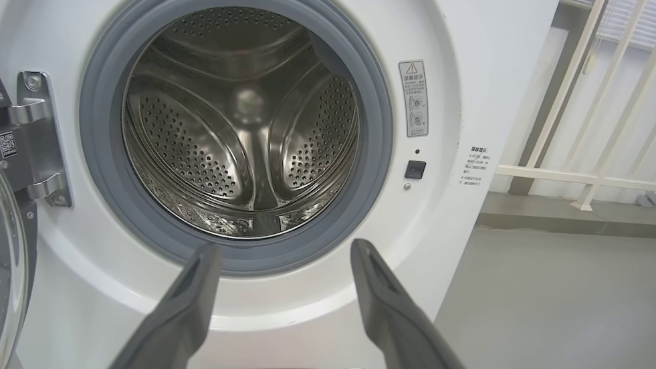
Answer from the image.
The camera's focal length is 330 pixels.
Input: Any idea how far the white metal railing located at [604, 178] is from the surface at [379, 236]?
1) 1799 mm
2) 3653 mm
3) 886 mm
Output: 1
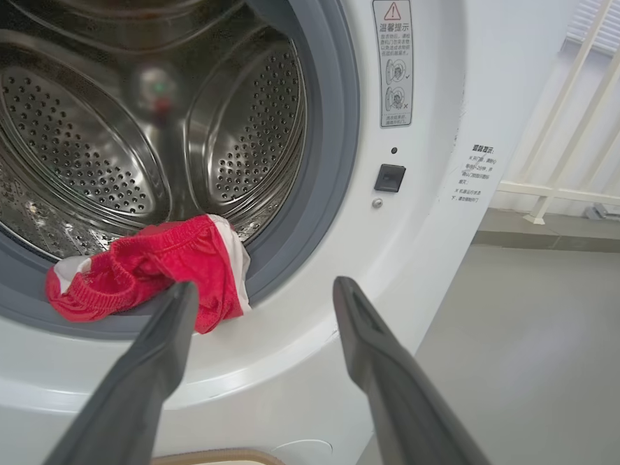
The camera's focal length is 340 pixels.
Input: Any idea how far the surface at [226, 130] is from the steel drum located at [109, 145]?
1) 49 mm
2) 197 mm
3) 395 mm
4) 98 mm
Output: 2
